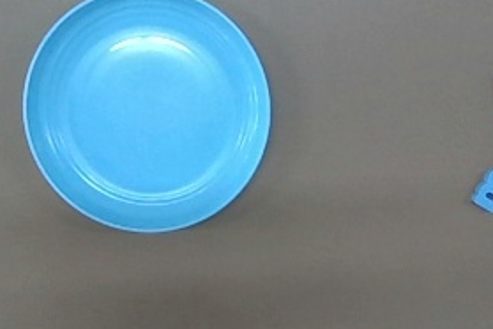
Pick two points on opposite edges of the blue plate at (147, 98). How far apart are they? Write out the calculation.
Physical size ≈ 19.7 cm
Edges: (23, 108), (269, 108)
Apparent size = 269 - 23 = 246 px
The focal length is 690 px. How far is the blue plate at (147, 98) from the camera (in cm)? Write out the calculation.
Depth = focal length · physical size / apparent size = 690 · 19.7 / 246 = 55.3 cm
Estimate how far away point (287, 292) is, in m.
0.61
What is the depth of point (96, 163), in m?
0.57
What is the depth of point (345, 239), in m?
0.60
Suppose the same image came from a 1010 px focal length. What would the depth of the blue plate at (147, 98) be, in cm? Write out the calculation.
Depth = focal length · physical size / apparent size = 1010 · 19.7 / 246 = 80.9 cm
